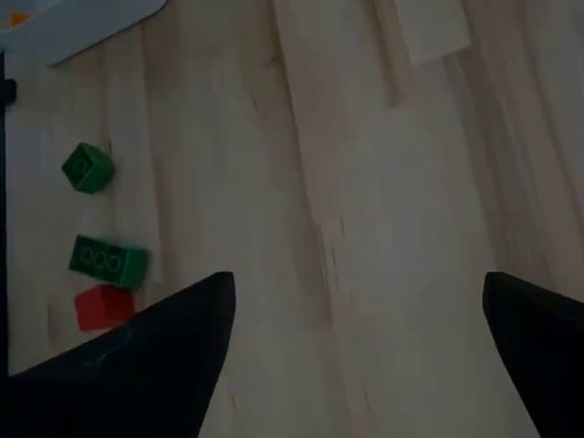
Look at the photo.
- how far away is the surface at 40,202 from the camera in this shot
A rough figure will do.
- roughly 428 mm
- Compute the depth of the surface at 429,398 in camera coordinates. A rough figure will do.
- roughly 244 mm
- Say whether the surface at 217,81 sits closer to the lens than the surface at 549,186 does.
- no
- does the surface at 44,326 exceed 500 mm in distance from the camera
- no
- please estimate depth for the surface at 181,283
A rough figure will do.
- roughly 337 mm
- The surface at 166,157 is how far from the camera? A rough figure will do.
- roughly 364 mm
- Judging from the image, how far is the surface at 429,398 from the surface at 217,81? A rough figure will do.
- roughly 292 mm
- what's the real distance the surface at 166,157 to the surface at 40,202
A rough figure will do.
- roughly 161 mm
